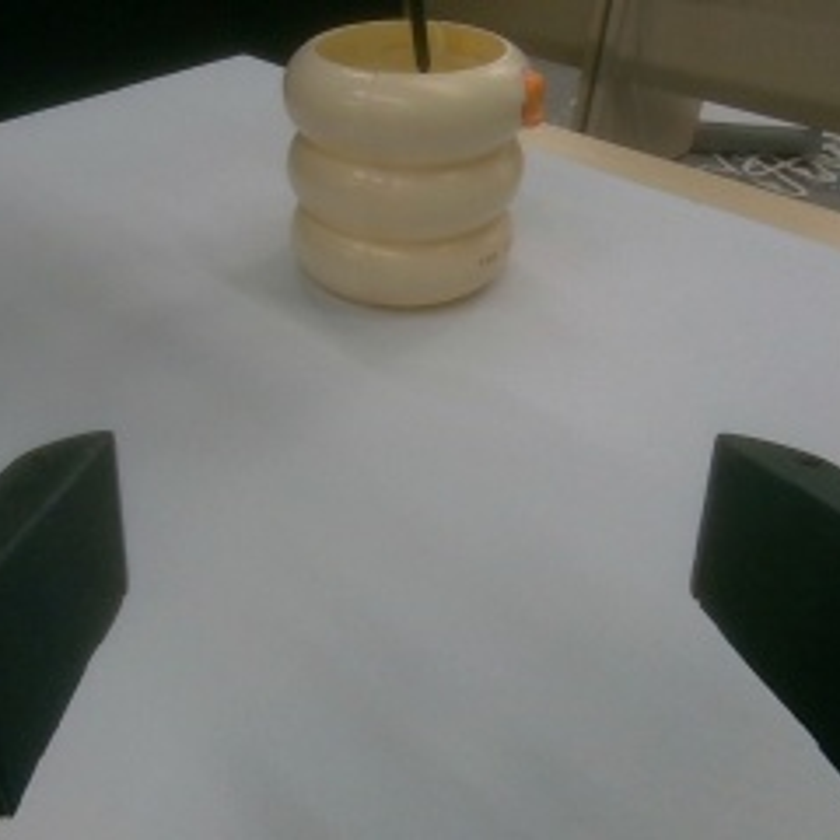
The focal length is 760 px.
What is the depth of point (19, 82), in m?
0.74
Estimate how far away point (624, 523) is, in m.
0.25
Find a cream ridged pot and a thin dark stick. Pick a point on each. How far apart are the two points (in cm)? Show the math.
Cream ridged pot: pixel (404, 152), depth ~ 28.7 cm
Thin dark stick: pixel (425, 54), depth ~ 31.7 cm
Gap across the image ~ 5.3 cm
Depth gap = 31.7 - 28.7 = 3.0 cm
Distance = sqrt(gap across the image**2 + depth gap**2) = sqrt(5.3**2 + 3.0**2) = 6.1 cm
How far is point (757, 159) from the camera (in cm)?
185.2
